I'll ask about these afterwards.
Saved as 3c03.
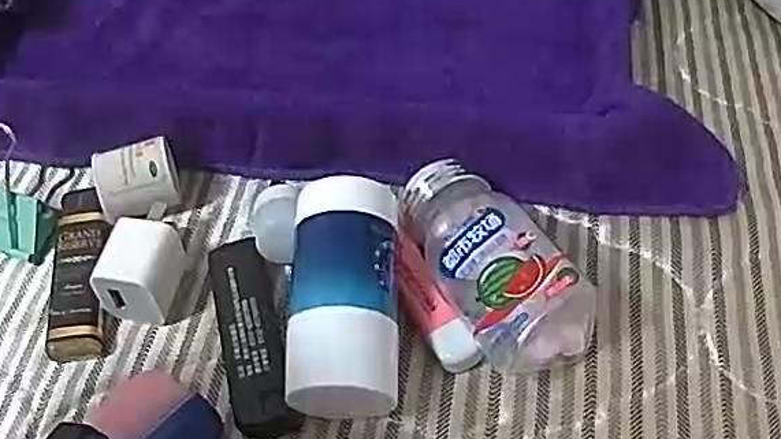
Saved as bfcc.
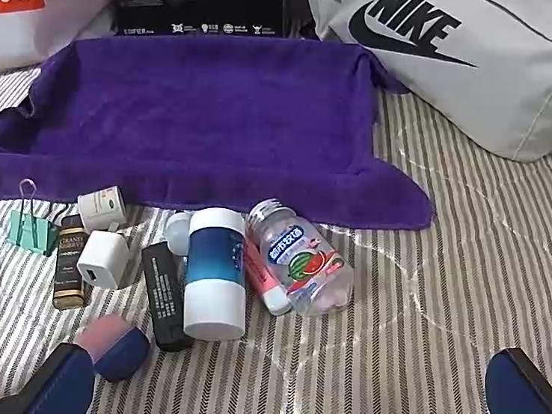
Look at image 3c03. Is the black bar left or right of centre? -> left
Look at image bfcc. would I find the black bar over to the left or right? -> left
